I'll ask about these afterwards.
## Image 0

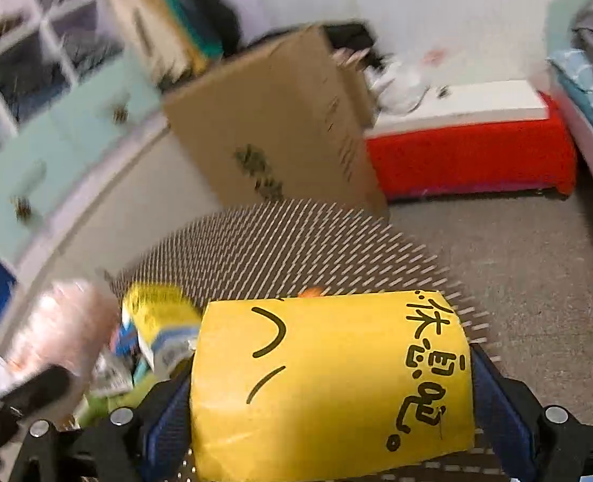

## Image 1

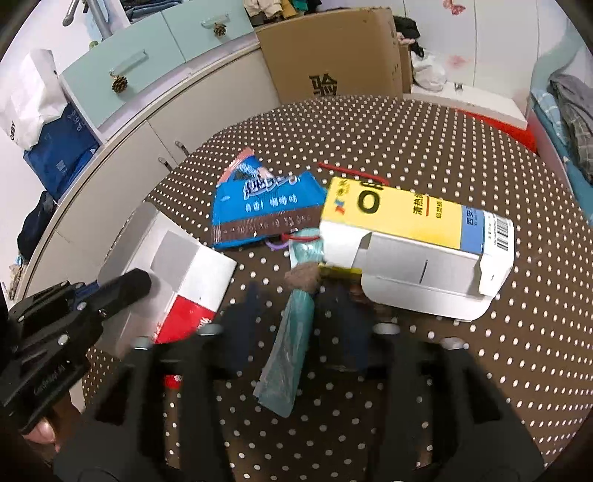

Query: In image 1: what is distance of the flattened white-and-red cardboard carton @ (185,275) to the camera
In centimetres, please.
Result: The z-distance from the camera to the flattened white-and-red cardboard carton @ (185,275) is 12.9 centimetres.
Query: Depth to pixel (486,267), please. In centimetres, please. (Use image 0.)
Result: The camera depth at pixel (486,267) is 97.3 centimetres.
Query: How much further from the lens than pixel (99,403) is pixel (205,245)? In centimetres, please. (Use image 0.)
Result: The distance from the camera to pixel (205,245) exceeds that to pixel (99,403) by 16.8 centimetres.
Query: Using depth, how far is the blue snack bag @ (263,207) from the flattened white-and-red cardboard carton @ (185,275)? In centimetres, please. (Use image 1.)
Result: Going straight from the blue snack bag @ (263,207) to the flattened white-and-red cardboard carton @ (185,275) covers 6.8 centimetres.
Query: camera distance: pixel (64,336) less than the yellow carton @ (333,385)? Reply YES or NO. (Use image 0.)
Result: NO.
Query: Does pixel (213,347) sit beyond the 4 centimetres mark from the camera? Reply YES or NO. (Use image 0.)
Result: YES.
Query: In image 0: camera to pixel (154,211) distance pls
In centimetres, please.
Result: Pixel (154,211) sits 93.0 centimetres from the camera.
